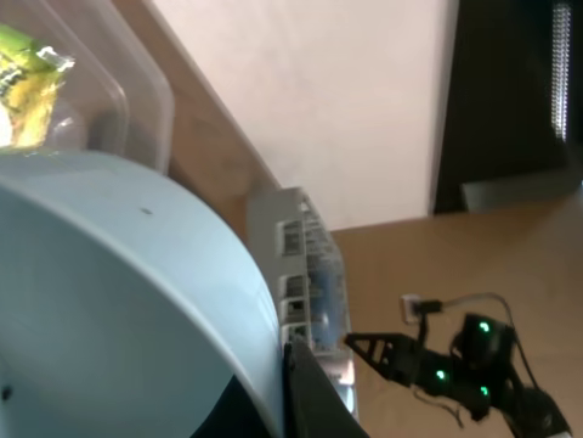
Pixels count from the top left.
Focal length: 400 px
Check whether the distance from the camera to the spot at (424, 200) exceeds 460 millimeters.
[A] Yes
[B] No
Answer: A
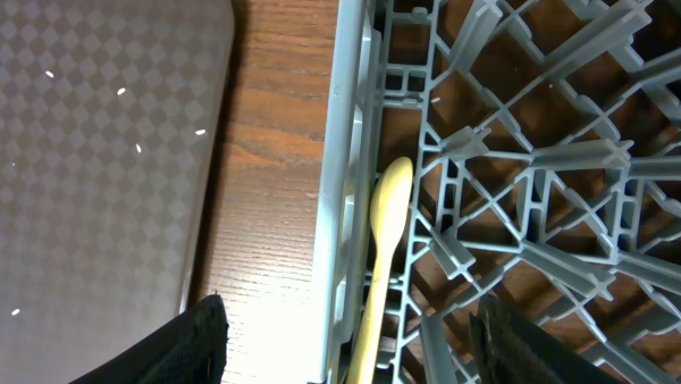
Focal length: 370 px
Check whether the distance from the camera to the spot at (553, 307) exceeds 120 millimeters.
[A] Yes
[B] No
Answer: A
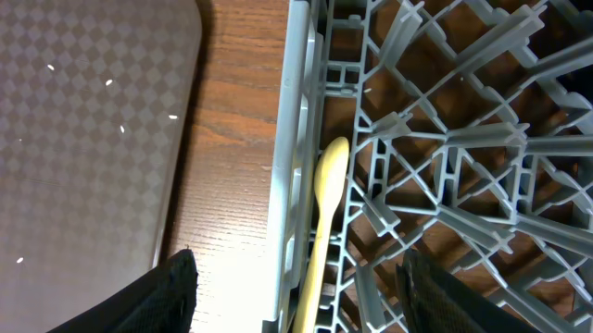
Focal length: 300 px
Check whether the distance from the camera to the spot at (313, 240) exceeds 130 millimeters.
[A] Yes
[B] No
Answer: A
